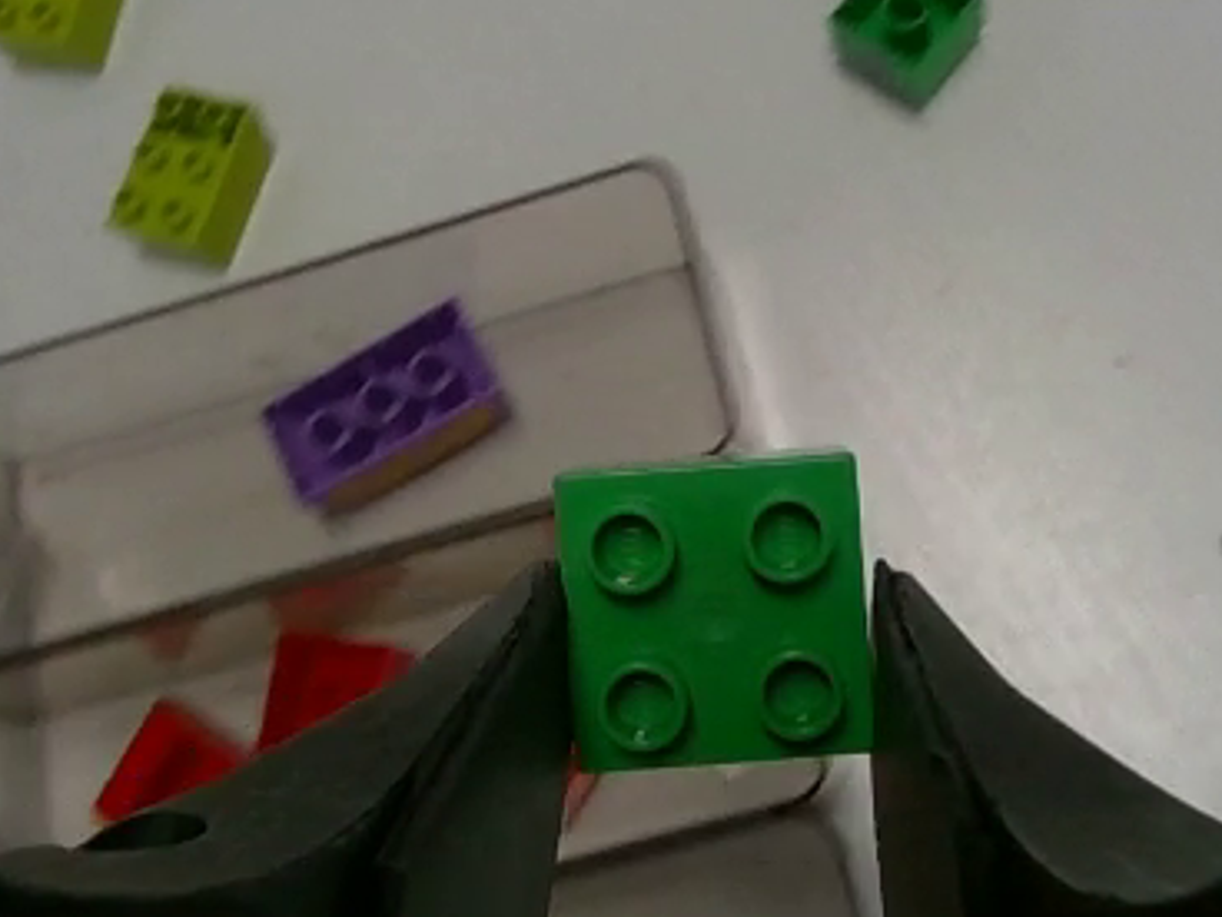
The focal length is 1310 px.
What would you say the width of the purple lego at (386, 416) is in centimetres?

Around 3.8 centimeters across.

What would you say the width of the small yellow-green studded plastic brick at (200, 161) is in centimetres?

Around 3.7 centimeters across.

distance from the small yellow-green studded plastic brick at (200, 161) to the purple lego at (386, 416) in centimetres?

Straight line: 10.9 centimeters.

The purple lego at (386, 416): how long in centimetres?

6.2 centimeters or so.

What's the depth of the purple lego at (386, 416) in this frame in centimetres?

35.0 centimeters.

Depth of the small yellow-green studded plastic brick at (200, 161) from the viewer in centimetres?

38.6 centimeters.

